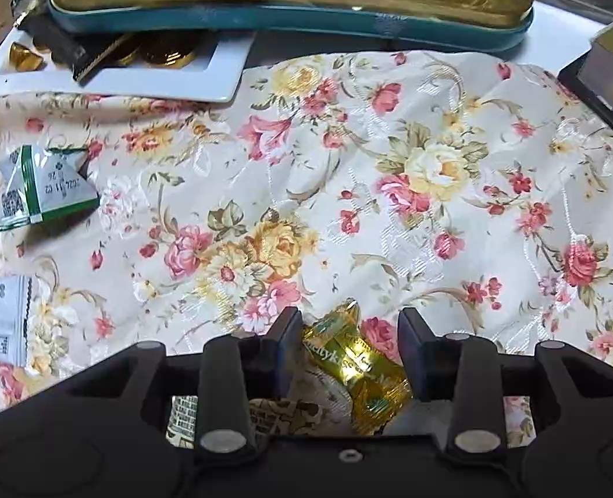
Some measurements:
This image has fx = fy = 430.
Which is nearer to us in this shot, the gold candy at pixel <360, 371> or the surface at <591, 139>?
the gold candy at pixel <360, 371>
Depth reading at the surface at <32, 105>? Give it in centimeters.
about 21.4 cm
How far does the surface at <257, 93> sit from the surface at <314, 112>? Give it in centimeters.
about 3.1 cm
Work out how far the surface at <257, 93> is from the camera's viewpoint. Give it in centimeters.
about 20.6 cm
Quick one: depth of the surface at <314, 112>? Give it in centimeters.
about 20.4 cm
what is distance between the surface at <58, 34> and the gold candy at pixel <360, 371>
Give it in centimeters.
about 26.8 cm
